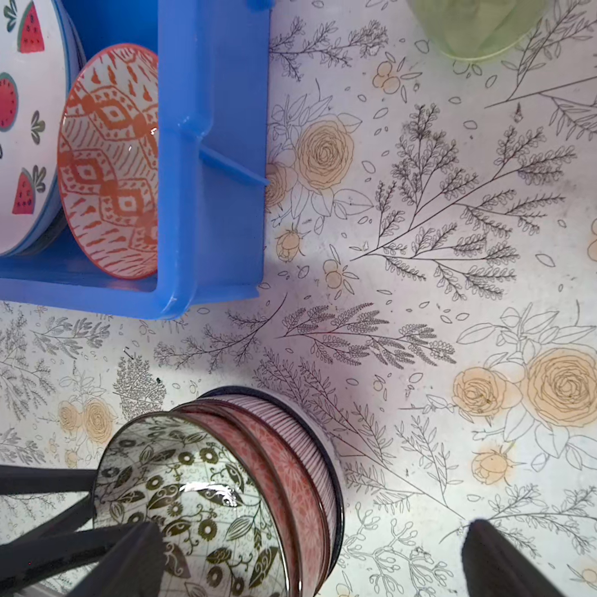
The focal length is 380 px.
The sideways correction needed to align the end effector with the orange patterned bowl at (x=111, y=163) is 5in left.
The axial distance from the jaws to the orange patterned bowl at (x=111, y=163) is 8in.
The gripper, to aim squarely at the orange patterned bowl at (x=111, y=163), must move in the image up.
